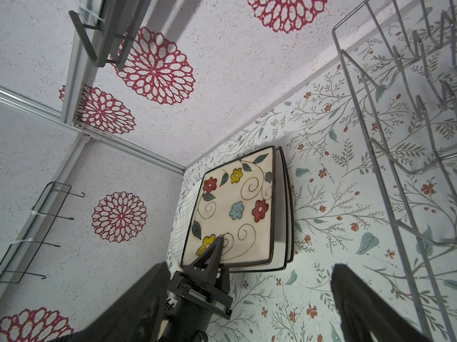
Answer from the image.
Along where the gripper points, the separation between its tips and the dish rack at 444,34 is 26.5 cm.
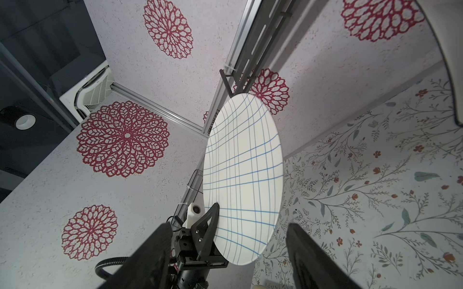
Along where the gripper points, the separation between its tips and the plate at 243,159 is 15.3 cm.
